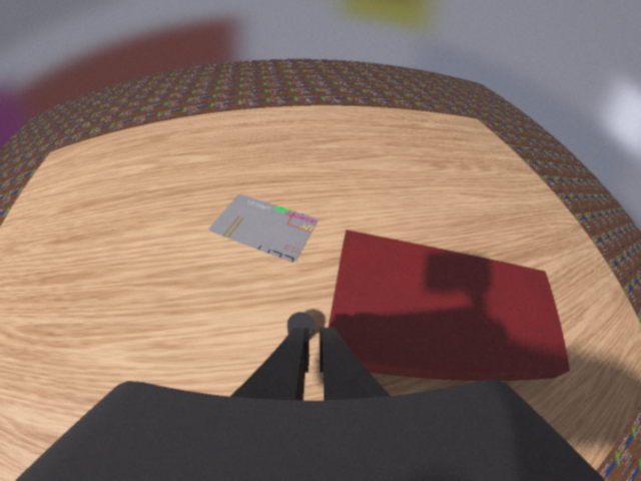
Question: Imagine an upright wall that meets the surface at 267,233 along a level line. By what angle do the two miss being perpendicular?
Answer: 0 deg

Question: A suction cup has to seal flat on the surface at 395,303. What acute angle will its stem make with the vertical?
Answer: 0 deg

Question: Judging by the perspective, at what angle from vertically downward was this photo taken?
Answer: 41 deg

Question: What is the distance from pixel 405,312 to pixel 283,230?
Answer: 12.3 cm

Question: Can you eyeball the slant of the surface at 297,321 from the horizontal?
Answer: 0 deg

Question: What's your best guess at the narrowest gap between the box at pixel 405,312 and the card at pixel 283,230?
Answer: 2.9 cm

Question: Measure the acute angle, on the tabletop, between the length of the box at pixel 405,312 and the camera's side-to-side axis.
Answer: 10 deg

